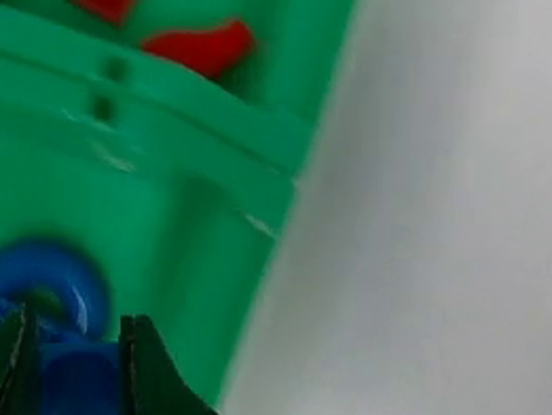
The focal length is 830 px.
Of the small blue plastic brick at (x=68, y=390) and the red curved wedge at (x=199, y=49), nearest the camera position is the small blue plastic brick.
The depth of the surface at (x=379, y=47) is 0.288 m.
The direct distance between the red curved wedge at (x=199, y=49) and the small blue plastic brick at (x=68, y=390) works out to 0.149 m.
